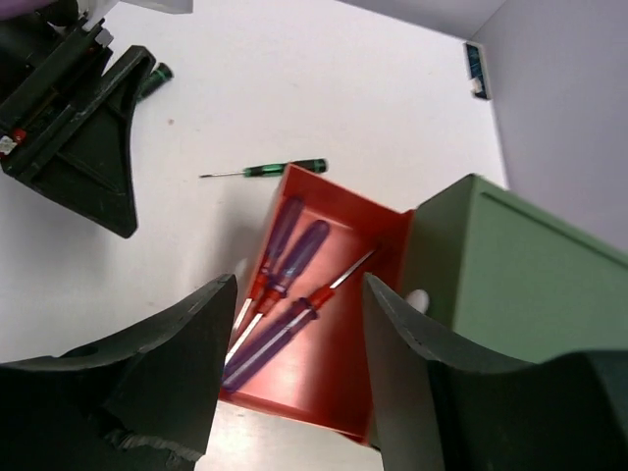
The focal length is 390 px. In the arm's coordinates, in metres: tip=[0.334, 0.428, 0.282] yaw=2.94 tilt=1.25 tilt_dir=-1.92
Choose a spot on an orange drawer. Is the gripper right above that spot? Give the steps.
Orange drawer: at (345, 345)
Spot straight below the gripper: (203, 337)
Offset right in the picture: about 0.114 m
Offset up in the picture: about -0.009 m
Picture right, in the arm's axes = (cos(yaw), sin(yaw)) = (cos(2.94), sin(2.94)) = (-0.980, 0.200)
Picture up, in the arm's axes = (-sin(yaw), cos(yaw)) = (-0.200, -0.980)
Move = offset right * picture right + offset up * picture up = 0.114 * (-0.980, 0.200) + (-0.009) * (-0.200, -0.980) = (-0.110, 0.032) m
Goal = tip + move = (0.334, 0.428) + (-0.110, 0.032) = (0.224, 0.460) m
Length of the move = sqrt((-0.110)^2 + 0.032^2) = 0.115 m
Lined up (within 0.02 m)? 0.115 >= 0.02, so no
